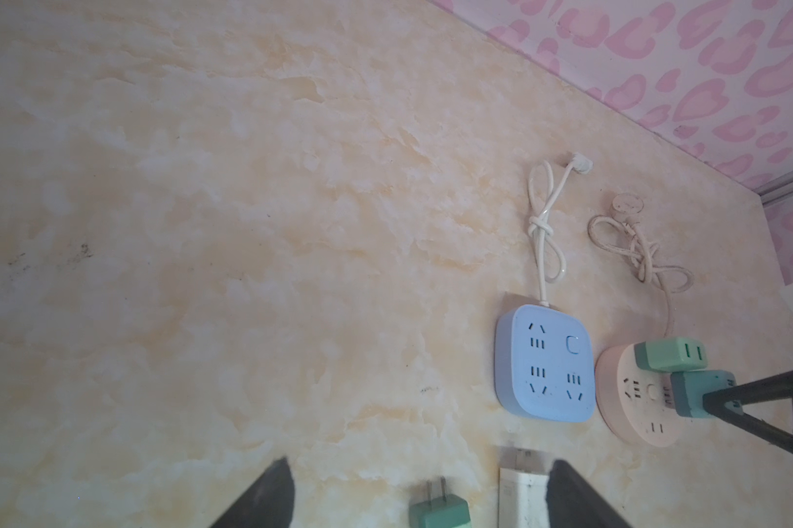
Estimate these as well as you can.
1. If the green plug @ x=440, y=523 and the teal plug @ x=672, y=355 traded places in a tray, with the teal plug @ x=672, y=355 moving to where the green plug @ x=440, y=523 is, which way in the image would the teal plug @ x=672, y=355 move, left or right?
left
2. If the arm jogs its gripper a bit to the left in the camera image, does that move it toward or away from the teal plug @ x=672, y=355?
away from
